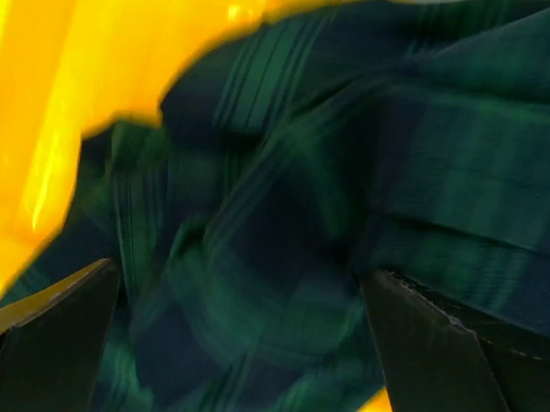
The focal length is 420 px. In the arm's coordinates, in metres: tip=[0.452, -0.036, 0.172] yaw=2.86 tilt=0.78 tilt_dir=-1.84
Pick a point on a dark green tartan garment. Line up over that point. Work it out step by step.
Dark green tartan garment: at (331, 225)
Spot straight below the gripper: (246, 226)
Error right in the picture ≈ 0.031 m
Error up in the picture ≈ 0.017 m
Picture right, in the arm's axes = (cos(yaw), sin(yaw)) = (cos(2.86), sin(2.86)) = (-0.961, 0.278)
Picture up, in the arm's axes = (-sin(yaw), cos(yaw)) = (-0.278, -0.961)
Move = error right · picture right + error up · picture up = 0.031 · (-0.961, 0.278) + 0.017 · (-0.278, -0.961) = (-0.035, -0.008) m
New position = tip + move = (0.452, -0.036) + (-0.035, -0.008) = (0.417, -0.044) m
Distance to move = √((-0.035)² + (-0.008)²) = 0.036 m
Lined up already (within 0.02 m)? 0.036 ≥ 0.02, so no
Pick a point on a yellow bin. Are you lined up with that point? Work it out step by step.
Yellow bin: at (33, 119)
Spot straight below the gripper: (246, 226)
Error right in the picture ≈ -0.149 m
Error up in the picture ≈ 0.075 m
Picture right, in the arm's axes = (cos(yaw), sin(yaw)) = (cos(2.86), sin(2.86)) = (-0.961, 0.278)
Picture up, in the arm's axes = (-sin(yaw), cos(yaw)) = (-0.278, -0.961)
Move = error right · picture right + error up · picture up = -0.149 · (-0.961, 0.278) + 0.075 · (-0.278, -0.961) = (0.122, -0.113) m
New position = tip + move = (0.452, -0.036) + (0.122, -0.113) = (0.574, -0.149) m
Distance to move = √(0.122² + (-0.113)²) = 0.166 m
Lined up (within 0.02 m)? 0.166 ≥ 0.02, so no
